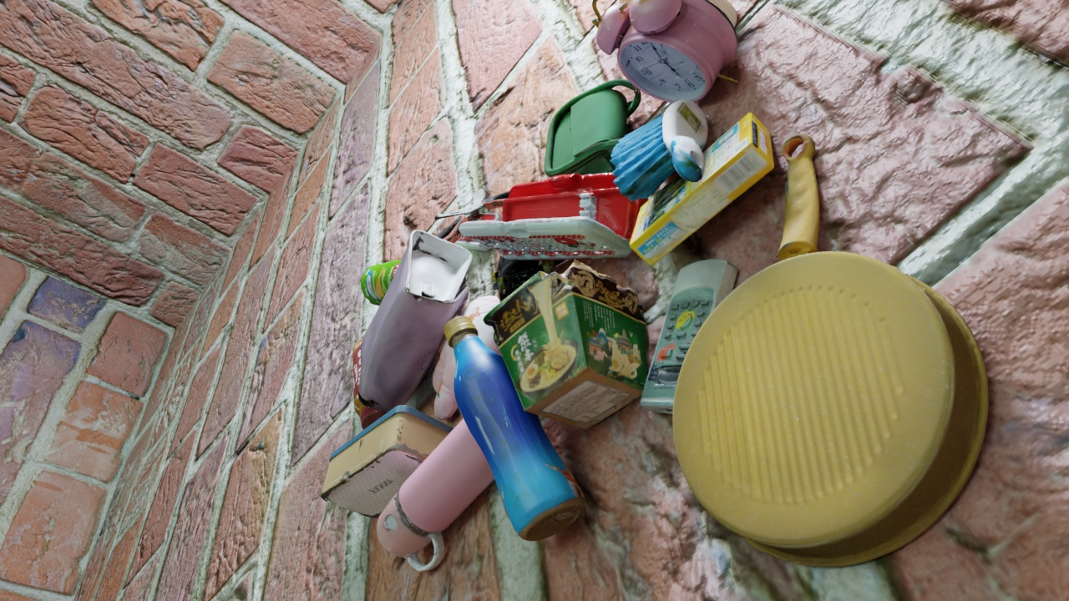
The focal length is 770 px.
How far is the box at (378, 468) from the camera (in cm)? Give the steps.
Edge pixels: (418, 410), (336, 506)
Actual span across the line of sight ~ 14.6 cm
Apparent span = sqrt((418 - 336)**2 + (506 - 410)**2) = 126 px
Depth = focal length * actual span / apparent span = 770 * 14.6 / 126 = 89.2 cm
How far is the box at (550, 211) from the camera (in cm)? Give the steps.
Edge pixels: (459, 225), (634, 220)
Actual span across the line of sight ~ 18.5 cm
Apparent span = sqrt((634 - 459)**2 + (225 - 220)**2) = 175 px
Depth = focal length * actual span / apparent span = 770 * 18.5 / 175 = 81.4 cm
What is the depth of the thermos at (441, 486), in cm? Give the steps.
Edge pixels: (474, 438), (389, 552)
Actual span across the line of sight ~ 14.5 cm
Apparent span = sqrt((474 - 389)**2 + (552 - 438)**2) = 142 px
Depth = focal length * actual span / apparent span = 770 * 14.5 / 142 = 78.6 cm
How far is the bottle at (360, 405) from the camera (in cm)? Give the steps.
Edge pixels: (355, 344), (376, 420)
Actual span across the line of sight ~ 11.0 cm
Apparent span = sqrt((376 - 355)**2 + (420 - 344)**2) = 79 px
Depth = focal length * actual span / apparent span = 770 * 11.0 / 79 = 107.2 cm
